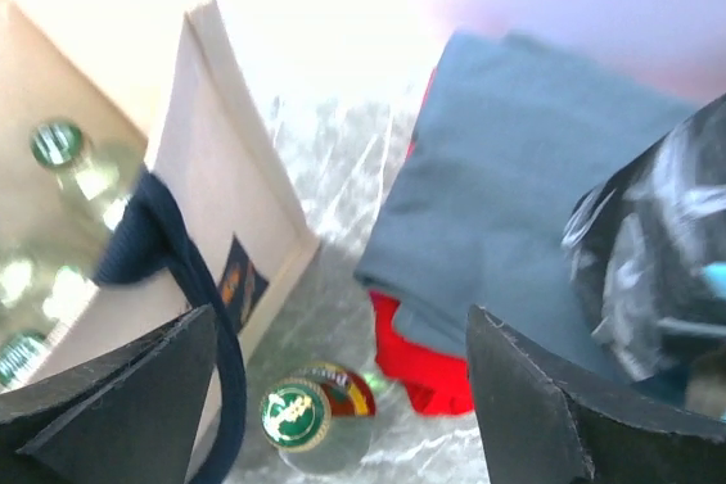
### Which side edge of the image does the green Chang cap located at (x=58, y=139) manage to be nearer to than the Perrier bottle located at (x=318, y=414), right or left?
left

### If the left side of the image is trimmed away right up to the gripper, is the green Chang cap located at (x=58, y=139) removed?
yes

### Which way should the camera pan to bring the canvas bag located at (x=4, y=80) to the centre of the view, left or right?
left

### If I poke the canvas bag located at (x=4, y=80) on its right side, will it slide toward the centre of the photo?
no

